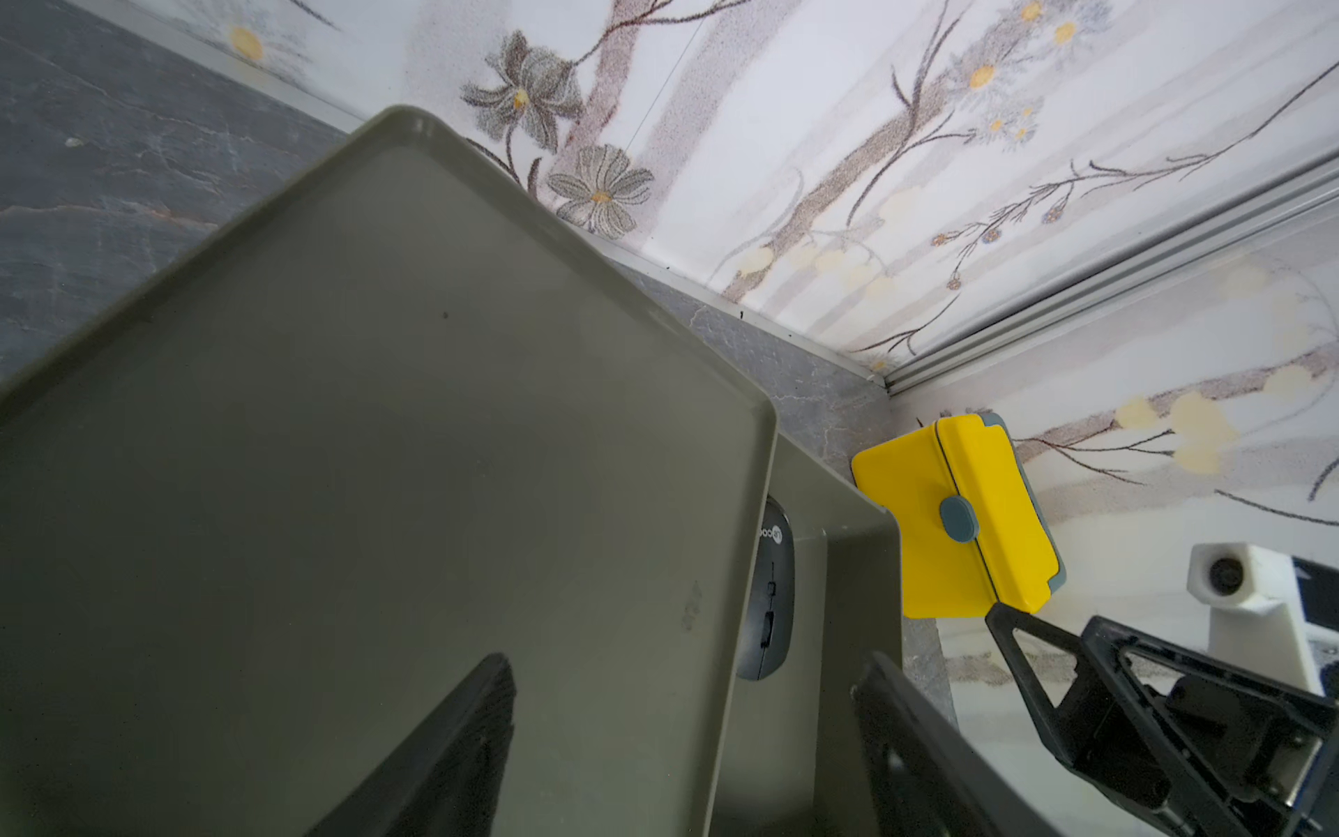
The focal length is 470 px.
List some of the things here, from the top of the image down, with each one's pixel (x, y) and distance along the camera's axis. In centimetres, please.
1. olive green storage box: [395, 425], 13.7 cm
2. yellow lunch box: [976, 536], 51.8 cm
3. black computer mouse: [766, 632], 23.9 cm

